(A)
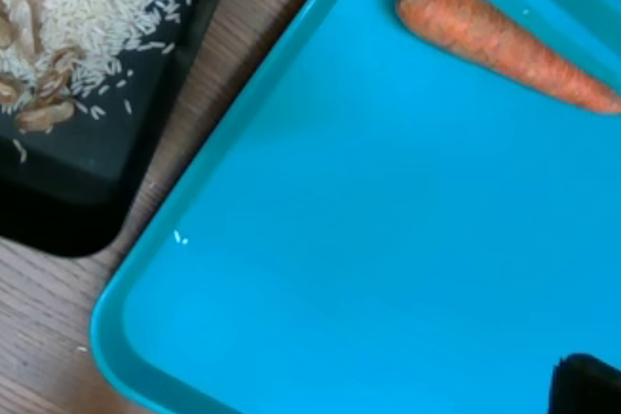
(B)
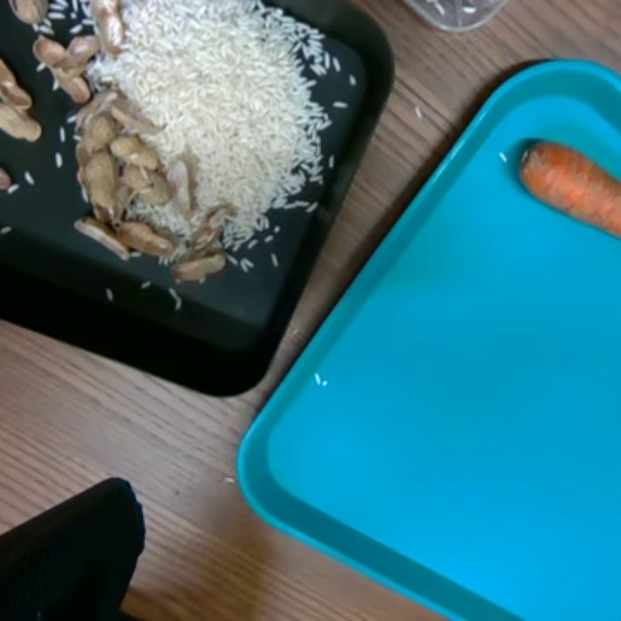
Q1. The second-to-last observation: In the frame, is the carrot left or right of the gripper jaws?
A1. right

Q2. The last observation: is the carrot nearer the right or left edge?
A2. right

